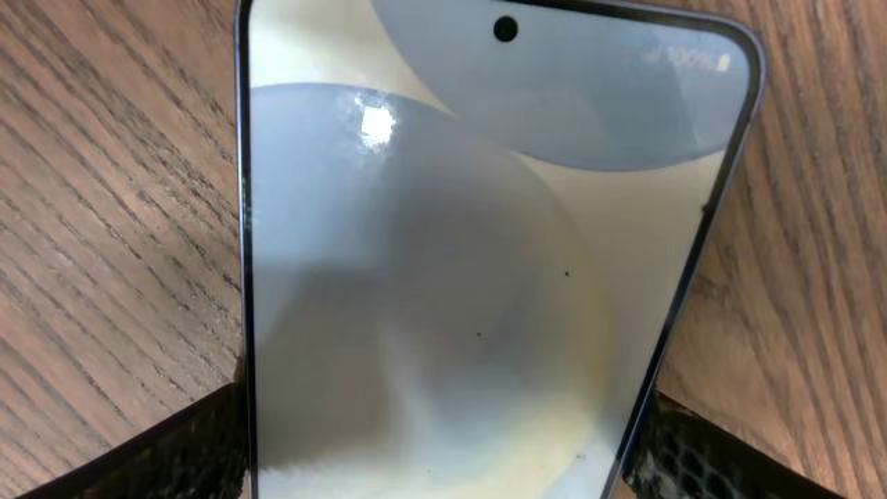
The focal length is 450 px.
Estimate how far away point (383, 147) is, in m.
0.067
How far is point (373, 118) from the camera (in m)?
0.065
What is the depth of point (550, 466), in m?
0.086
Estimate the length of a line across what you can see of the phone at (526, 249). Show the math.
True size ≈ 7.6 cm
Endpoints: (241, 249), (701, 249)
Size in the image = 701 - 241 = 460 px
